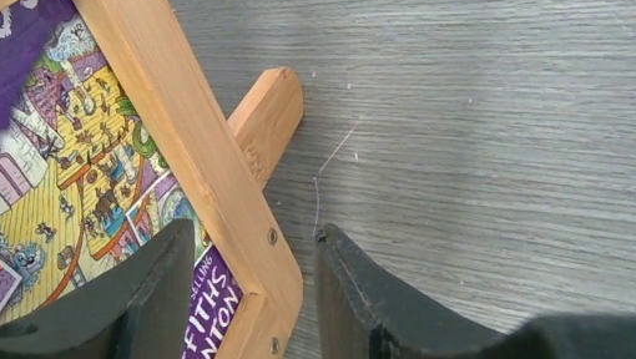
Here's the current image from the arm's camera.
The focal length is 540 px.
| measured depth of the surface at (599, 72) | 22.4 centimetres |
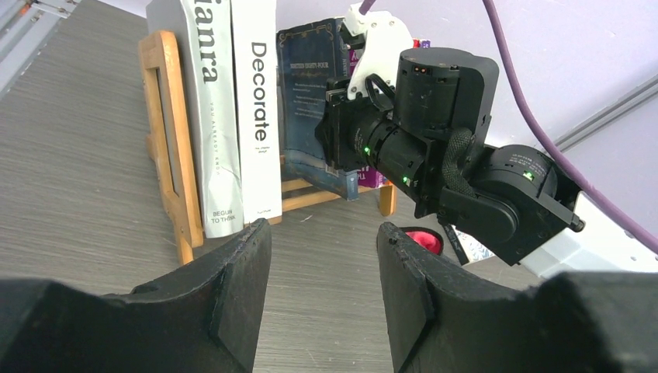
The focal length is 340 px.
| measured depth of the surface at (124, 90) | 50.5 centimetres |
